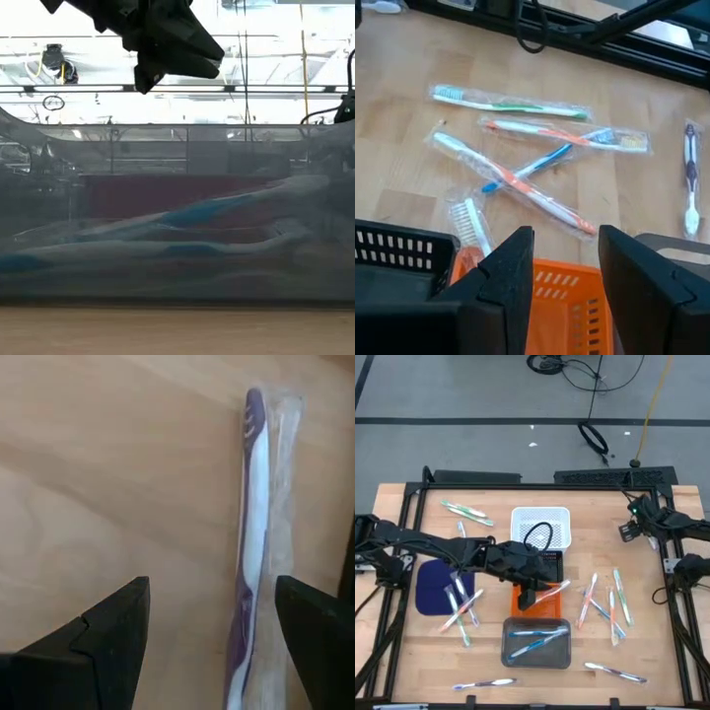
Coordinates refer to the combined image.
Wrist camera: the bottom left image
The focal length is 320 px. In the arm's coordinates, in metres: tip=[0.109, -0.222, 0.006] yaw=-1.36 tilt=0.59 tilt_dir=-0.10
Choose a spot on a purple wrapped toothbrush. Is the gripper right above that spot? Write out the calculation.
Purple wrapped toothbrush: pixel (252, 542)
Going straight down, the gripper lands at: (202, 588)
Error right in the image ≈ 0.018 m
Error up in the image ≈ 0.017 m
Image right, in the arm's axes = (cos(yaw), sin(yaw)) = (cos(-1.36), sin(-1.36)) = (0.209, -0.978)
Image up, in the arm's axes = (-sin(yaw), cos(yaw)) = (0.978, 0.209)
Move = error right × image right + error up × image up = 0.018 × (0.209, -0.978) + 0.017 × (0.978, 0.209) = (0.020, -0.014) m
Target = tip + move = (0.109, -0.222) + (0.020, -0.014) = (0.129, -0.236) m
Distance to move = √(0.020² + (-0.014)²) = 0.024 m
Lined up (within 0.02 m)? 0.024 ≥ 0.02, so no
